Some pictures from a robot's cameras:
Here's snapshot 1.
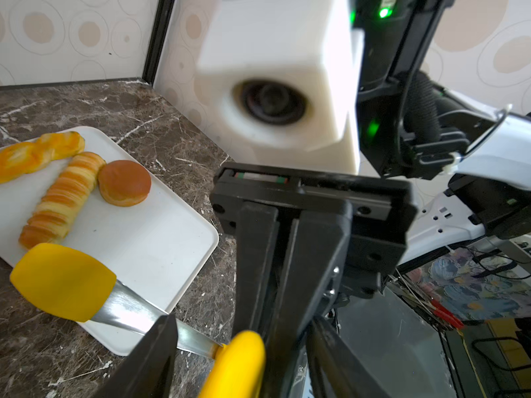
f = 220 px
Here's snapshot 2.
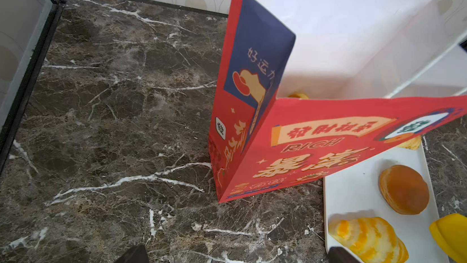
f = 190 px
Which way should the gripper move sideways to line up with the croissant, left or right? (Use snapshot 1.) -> left
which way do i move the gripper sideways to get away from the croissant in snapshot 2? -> left
